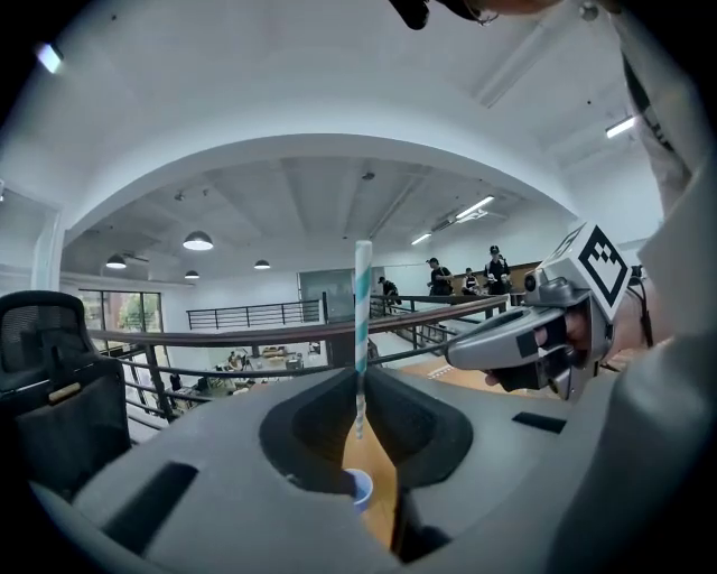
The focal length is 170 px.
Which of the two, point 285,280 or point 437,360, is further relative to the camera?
point 285,280

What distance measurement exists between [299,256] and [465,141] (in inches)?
237.04

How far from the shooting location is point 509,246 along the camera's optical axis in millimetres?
4025

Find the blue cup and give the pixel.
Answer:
(359, 490)

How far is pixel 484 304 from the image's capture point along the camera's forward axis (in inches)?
41.11

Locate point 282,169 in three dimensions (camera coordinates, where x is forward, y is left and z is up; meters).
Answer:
(2.745, 1.470, 2.233)

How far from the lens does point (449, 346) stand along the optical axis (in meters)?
0.134

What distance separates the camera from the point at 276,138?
816 millimetres

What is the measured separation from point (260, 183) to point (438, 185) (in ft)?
13.288

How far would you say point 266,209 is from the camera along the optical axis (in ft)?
13.202

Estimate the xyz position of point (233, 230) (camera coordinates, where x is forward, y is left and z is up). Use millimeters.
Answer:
(4629, 4069, 1779)

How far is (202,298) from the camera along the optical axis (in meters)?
5.296

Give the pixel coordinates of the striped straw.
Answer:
(361,326)

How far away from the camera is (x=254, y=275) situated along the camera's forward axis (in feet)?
19.156

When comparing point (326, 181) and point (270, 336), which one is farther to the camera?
point (326, 181)

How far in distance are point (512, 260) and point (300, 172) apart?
236.17 inches

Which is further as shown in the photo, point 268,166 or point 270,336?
point 268,166

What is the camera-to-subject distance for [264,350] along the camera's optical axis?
611.0 cm

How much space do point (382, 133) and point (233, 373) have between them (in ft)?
5.789
